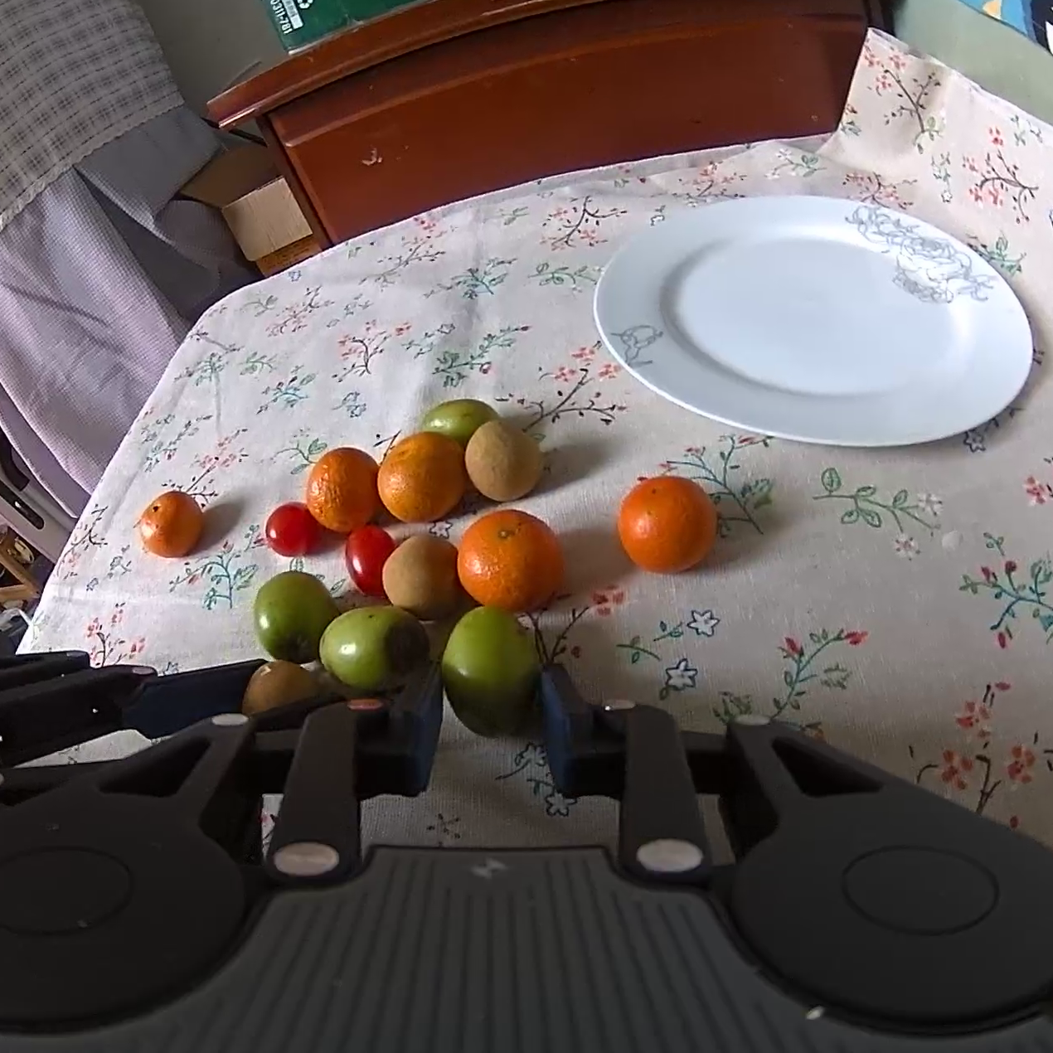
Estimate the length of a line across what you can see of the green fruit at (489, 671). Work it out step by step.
Physical size ≈ 3.4 cm
Endpoints: (477, 734), (501, 610)
Size in the image = √((501 - 477)² + (734 - 610)²) = 126 px
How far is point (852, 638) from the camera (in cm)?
15.2
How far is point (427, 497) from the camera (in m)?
0.220
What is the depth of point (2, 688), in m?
0.138
